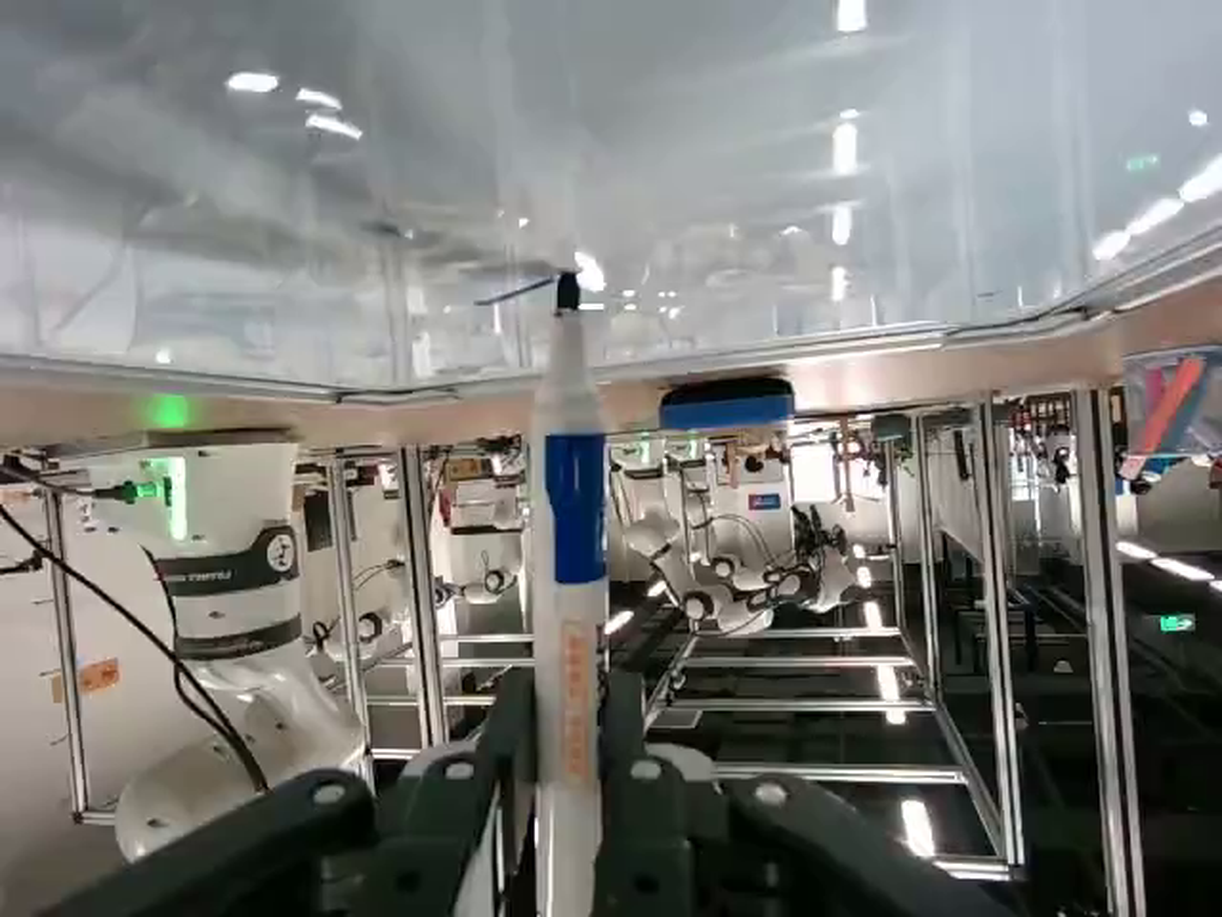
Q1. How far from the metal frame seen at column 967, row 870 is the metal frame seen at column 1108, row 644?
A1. 0.908 m

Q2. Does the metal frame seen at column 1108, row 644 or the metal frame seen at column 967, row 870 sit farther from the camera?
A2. the metal frame seen at column 967, row 870

